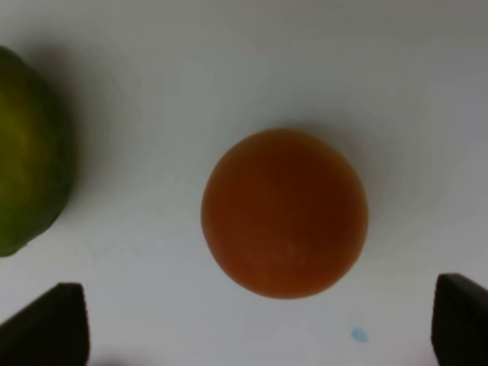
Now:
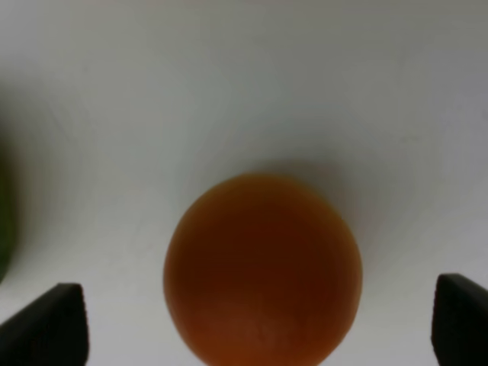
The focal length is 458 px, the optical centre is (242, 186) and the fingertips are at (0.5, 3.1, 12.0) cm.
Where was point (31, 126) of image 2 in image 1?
[91, 82]
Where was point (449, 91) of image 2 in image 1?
[447, 73]
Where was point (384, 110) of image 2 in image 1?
[390, 84]
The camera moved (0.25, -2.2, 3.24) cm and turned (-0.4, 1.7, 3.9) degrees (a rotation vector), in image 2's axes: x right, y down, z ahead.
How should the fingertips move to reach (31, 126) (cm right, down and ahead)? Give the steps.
Match in image 1: (91, 82)
Lens distortion: small
With the camera's turn undone = (91, 82) rotated by (0.4, -1.7, -3.9) degrees = (69, 89)
Shift in x = 69 − 31 = 38 px
Pixels from centre = 69 − 242 = -173 px
Depth = (focal length × move right − pixels from centre × move ahead) ÷ shift = (458 × 0.25 − (-173) × 3.24) ÷ 38 = (114.5 − (-560.52)) ÷ 38 = 675.02 ÷ 38 = 17.8 cm
Right of the camera = (x − centre x) × depth ÷ focal length = (31 − 242) × 17.8 ÷ 458 = -8.2 cm
Down from the camera = (y − centre y) × depth ÷ focal length = (126 − 186) × 17.8 ÷ 458 = -2.3 cm
Offset = (right, down, depth) − fingertips = (-8.2, -2.3, 17.8) − (0.5, 3.1, 12.0) = (-8.7, -5.4, 5.8) cm
Between the fingers? no
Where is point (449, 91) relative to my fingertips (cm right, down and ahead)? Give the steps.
Match in image 1: (447, 73)
Lens distortion: small
With the camera's turn undone = (447, 73) rotated by (0.4, -1.7, -3.9) degrees = (423, 58)
Shift in y = 58 − 91 = -33 px
Pixels from centre = 58 − 186 = -128 px
Depth = (focal length × move down − pixels from centre × move ahead) ÷ shift = (458 × (-2.2) − (-128) × 3.24) ÷ (-33) = (-1007.6 − (-414.72)) ÷ (-33) = -592.88 ÷ (-33) = 18.0 cm
Right of the camera = (x − centre x) × depth ÷ focal length = (449 − 242) × 18.0 ÷ 458 = 8.1 cm
Down from the camera = (y − centre y) × depth ÷ focal length = (91 − 186) × 18.0 ÷ 458 = -3.7 cm
Offset = (right, down, depth) − fingertips = (8.1, -3.7, 18.0) − (0.5, 3.1, 12.0) = (7.6, -6.8, 6.0) cm
Between the fingers? no
